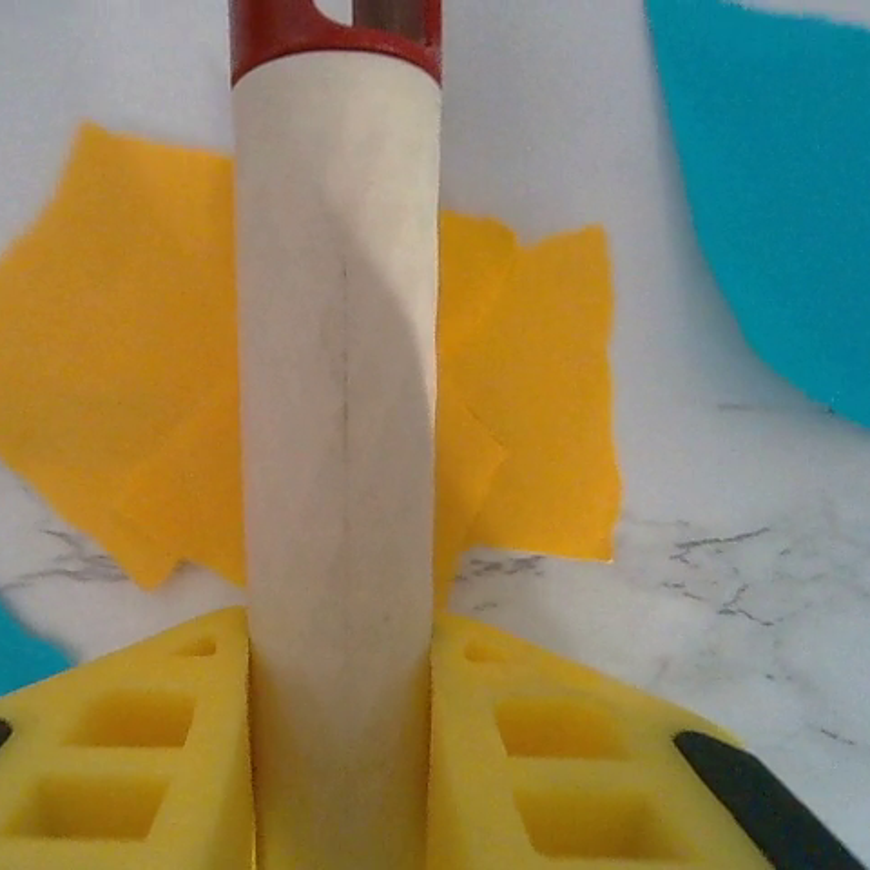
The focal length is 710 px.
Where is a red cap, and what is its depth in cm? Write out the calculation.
Location: (269, 28)
Edges: (232, 41), (439, 41)
Apparent size = 439 - 232 = 207 px
True size ≈ 2.1 cm
Depth = focal length * true size / apparent size = 710 * 2.1 / 207 = 7.2 cm
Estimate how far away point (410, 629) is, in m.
0.07
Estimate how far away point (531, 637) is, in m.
0.10
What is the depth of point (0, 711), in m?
0.06
